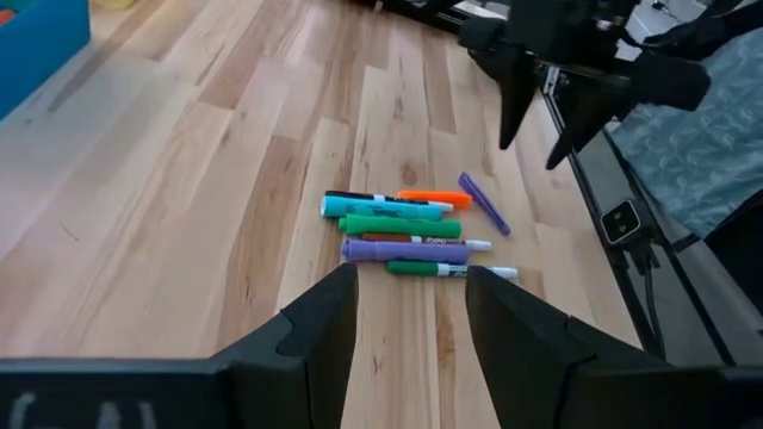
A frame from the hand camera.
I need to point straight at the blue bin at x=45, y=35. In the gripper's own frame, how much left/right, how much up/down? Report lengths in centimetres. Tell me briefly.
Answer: You'd move 30.8cm to the left and 9.2cm up.
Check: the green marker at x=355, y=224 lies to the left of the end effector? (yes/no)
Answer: Yes.
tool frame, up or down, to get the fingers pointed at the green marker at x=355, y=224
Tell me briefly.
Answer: Move down.
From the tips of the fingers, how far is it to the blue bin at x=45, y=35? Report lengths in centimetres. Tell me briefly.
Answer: The blue bin at x=45, y=35 sits 42.2cm from the gripper's fingertips.
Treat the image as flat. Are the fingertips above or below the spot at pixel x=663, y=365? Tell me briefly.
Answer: In the image, the fingertips are above the spot at pixel x=663, y=365.
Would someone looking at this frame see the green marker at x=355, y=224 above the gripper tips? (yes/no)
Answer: Yes.
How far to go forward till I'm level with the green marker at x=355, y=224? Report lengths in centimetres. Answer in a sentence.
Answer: The approach-axis offset between the TCP and the green marker at x=355, y=224 is 23.0cm.
